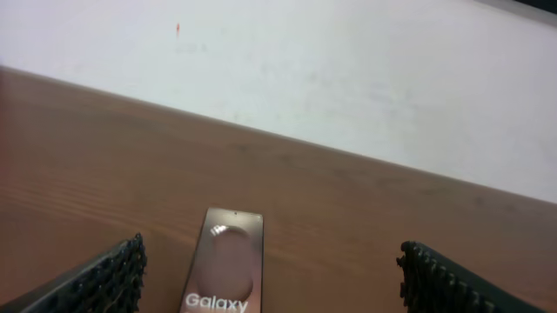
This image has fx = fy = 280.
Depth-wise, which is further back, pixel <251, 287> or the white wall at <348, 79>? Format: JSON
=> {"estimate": "white wall at <348, 79>"}
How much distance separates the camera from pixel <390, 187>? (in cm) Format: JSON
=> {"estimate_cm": 56.9}
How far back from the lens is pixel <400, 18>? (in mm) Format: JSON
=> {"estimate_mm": 526}
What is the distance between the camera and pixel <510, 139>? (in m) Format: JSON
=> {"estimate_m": 0.648}
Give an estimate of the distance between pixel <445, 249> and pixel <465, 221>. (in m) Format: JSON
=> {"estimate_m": 0.134}
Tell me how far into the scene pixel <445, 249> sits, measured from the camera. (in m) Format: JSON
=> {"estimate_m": 0.440}
